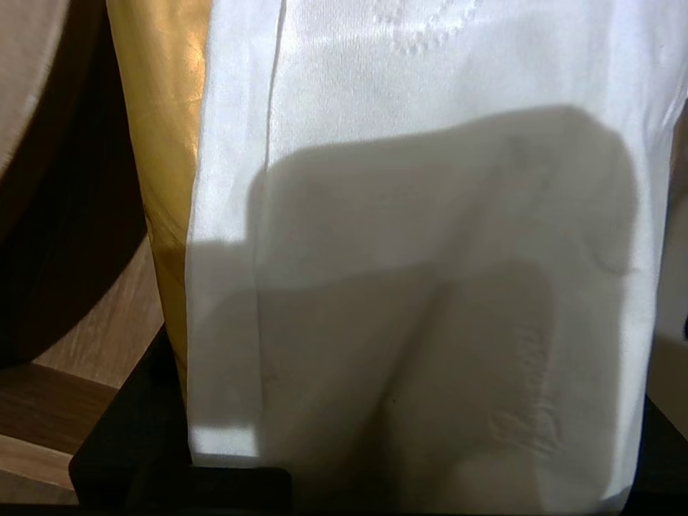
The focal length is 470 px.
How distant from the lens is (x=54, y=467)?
16.7cm

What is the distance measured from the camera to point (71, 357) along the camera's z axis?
235 millimetres

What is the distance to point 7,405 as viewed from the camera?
187 millimetres

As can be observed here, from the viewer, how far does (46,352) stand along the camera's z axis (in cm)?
23.4

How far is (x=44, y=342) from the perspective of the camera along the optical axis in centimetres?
23.4
